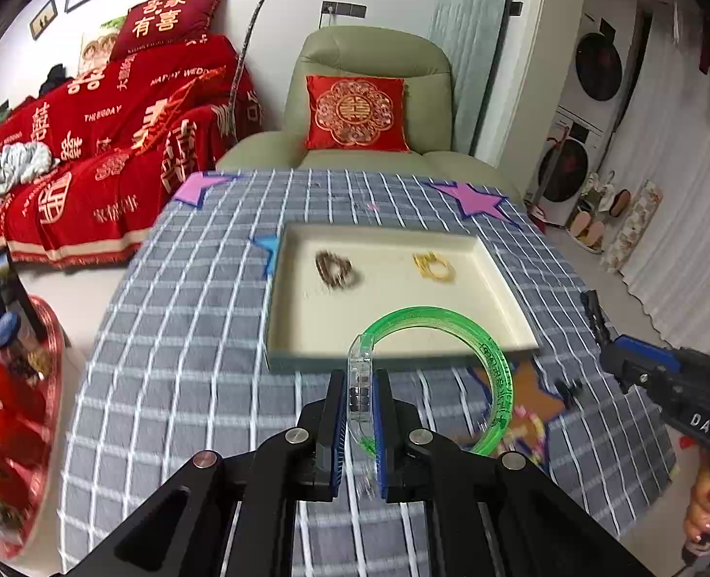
Estimate depth: pixel [249, 80]. Give it in centimetres. Tell me briefly.

About 131.6 cm.

So how far away from us is pixel [201, 201] in this picture? Give it in centimetres. Tell me briefly.

About 47.3 cm.

Camera distance of pixel [133, 174]? Give it in centimetres. Tell me briefly.

I'd estimate 83.5 cm.

How far away from the viewer does pixel [175, 390] sit? Give it in centimetres. Tell me briefly.

About 23.1 cm.

pixel [120, 312] or pixel [537, 219] nearer to camera
Tell me briefly.

Closer: pixel [120, 312]

